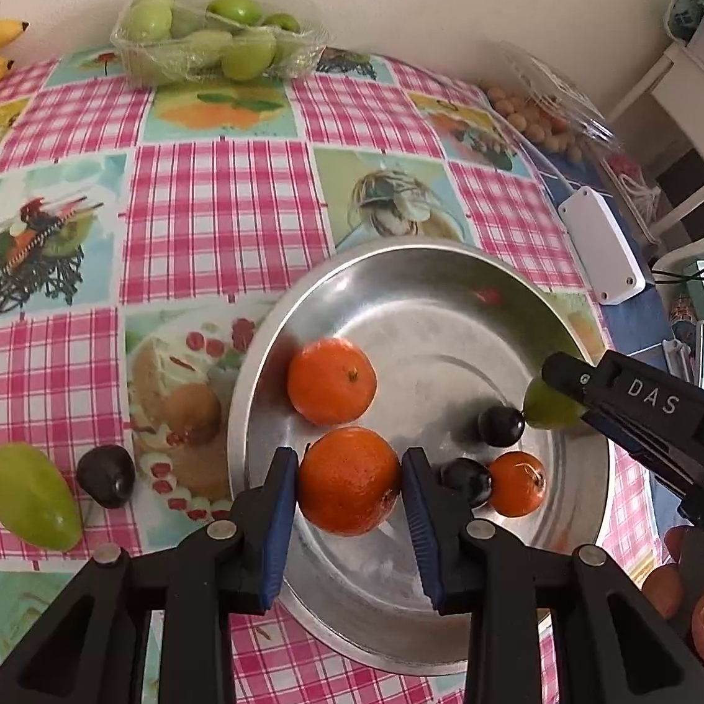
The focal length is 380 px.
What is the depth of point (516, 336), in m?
0.24
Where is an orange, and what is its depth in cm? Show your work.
Position in the image: (349, 471)
Edge pixels: (301, 464), (395, 497)
Span in the image = √((395 - 301)² + (497 - 464)²) = 100 px
Physical span ≈ 3.1 cm
Distance = focal length × physical span / span in the image = 380 × 3.1 / 100 = 11.8 cm
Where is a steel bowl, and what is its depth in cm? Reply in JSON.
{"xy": [456, 334], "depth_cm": 22.8}
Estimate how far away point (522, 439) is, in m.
0.22
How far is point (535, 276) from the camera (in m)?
0.28
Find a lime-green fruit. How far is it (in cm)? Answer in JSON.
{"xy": [249, 53], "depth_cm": 22.3}
